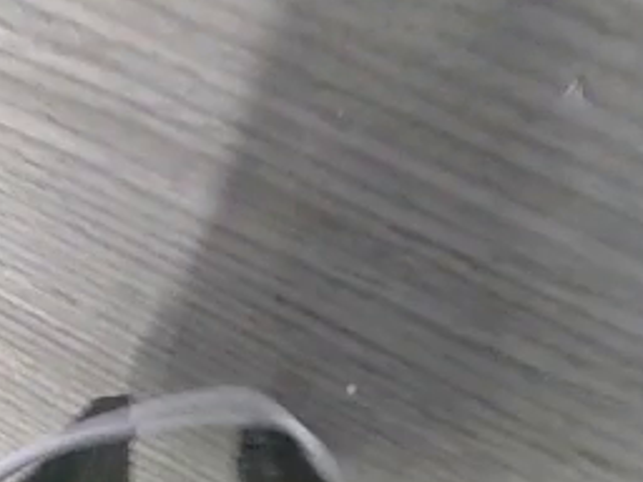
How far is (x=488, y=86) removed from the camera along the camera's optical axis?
125 millimetres

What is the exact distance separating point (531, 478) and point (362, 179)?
4.8cm

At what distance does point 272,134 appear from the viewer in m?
0.134

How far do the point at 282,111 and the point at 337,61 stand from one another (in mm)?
10

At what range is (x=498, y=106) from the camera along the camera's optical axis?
0.412ft

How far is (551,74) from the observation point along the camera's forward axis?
123mm

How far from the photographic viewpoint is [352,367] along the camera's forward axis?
14.2 cm

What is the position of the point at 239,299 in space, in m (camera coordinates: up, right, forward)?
(-0.009, -0.012, 0.143)

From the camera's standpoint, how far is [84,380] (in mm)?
155

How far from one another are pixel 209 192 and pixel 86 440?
39 mm

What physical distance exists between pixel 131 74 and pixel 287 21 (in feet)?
0.078

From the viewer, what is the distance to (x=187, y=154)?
0.454 feet

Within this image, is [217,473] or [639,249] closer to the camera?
[639,249]

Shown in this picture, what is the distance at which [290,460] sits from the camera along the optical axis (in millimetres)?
119

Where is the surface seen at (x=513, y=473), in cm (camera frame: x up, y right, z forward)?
(-3.3, 2.7, 14.0)

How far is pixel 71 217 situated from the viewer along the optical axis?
147 mm

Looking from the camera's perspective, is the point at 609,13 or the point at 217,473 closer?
the point at 609,13

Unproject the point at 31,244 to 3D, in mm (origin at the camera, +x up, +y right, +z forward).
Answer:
(-1, -45, 150)

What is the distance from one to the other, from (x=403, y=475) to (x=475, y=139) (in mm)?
51

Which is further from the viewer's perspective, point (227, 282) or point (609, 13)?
point (227, 282)

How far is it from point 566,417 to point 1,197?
0.089 m
